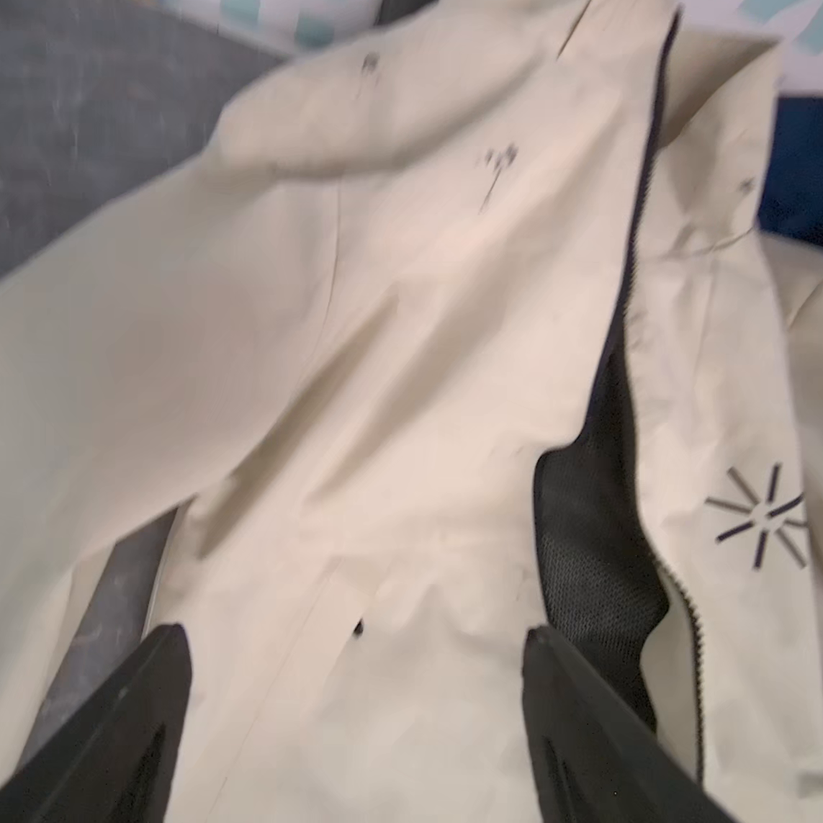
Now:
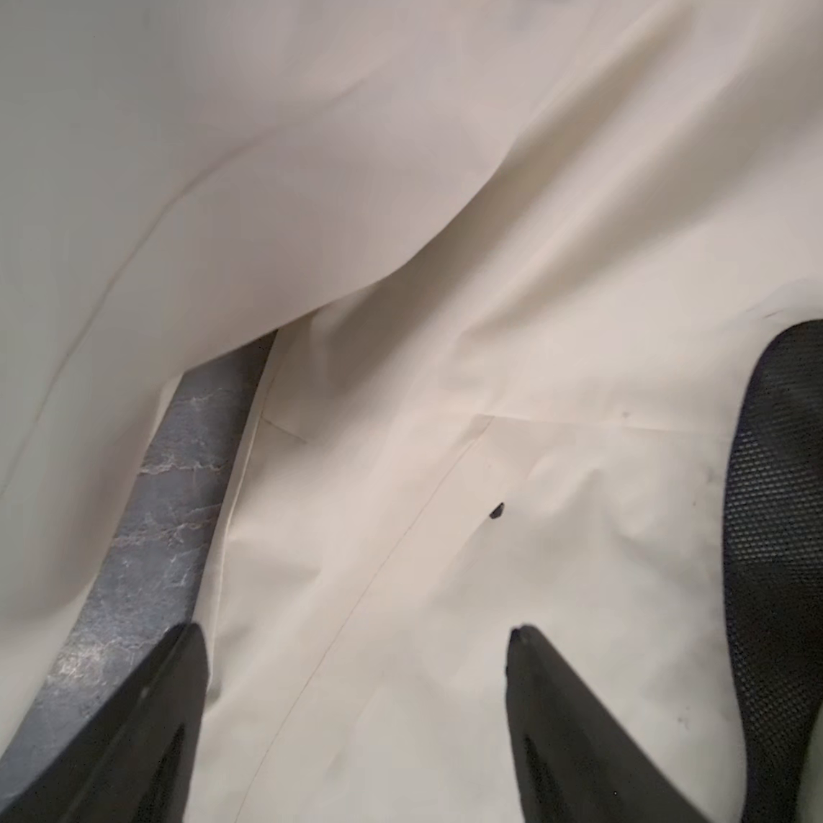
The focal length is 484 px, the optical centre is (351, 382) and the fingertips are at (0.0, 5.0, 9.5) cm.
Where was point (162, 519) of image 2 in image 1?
[92, 678]
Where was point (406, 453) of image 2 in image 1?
[274, 593]
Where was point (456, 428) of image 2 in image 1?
[315, 568]
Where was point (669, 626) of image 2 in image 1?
[513, 703]
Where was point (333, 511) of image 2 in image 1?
[220, 646]
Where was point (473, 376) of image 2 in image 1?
[318, 527]
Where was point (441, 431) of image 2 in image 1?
[303, 573]
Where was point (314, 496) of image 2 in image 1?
[204, 636]
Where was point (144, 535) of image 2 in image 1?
[78, 693]
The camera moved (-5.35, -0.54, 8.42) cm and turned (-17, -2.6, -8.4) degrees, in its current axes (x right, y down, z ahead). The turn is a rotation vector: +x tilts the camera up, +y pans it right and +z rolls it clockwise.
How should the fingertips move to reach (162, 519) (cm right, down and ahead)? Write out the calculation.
Same point in image 1: (92, 678)
Lens distortion: small, but non-square pixels can throw off triangulation
Depth by eye ~ 16.9 cm
Right of the camera ~ -6.6 cm
Down from the camera ~ 4.5 cm
From the fingertips = (right, down, depth) - fingertips = (-6.6, 4.5, 16.9) - (0.0, 5.0, 9.5) = (-6.6, -0.5, 7.4) cm
If I closed now, would that point be between the fingertips? no
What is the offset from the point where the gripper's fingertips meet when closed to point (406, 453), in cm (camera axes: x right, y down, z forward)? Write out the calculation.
Same point in image 1: (274, 593)
Lens distortion: small
With the camera's turn undone = (274, 593) rotated by (17, 2.6, 8.4) degrees = (284, 427)
Parallax in x = 284 - 406 = -122 px
Pixels from centre = 284 - 351 = -67 px
Depth = (focal length * move right - pixels from centre * move ahead) / parallax = (484 * (-5.35) - (-67) * 8.42) / (-122) = (-2589.4 - (-564.14)) / (-122) = -2025.26 / (-122) = 16.6 cm
Right of the camera = (x - centre x) * depth / focal length = (406 - 351) * 16.6 / 484 = 1.9 cm
Down from the camera = (y - centre y) * depth / focal length = (453 - 382) * 16.6 / 484 = 2.4 cm
From the fingertips = (right, down, depth) - fingertips = (1.9, 2.4, 16.6) - (0.0, 5.0, 9.5) = (1.9, -2.6, 7.1) cm
If I closed now, would that point be between the fingertips? no
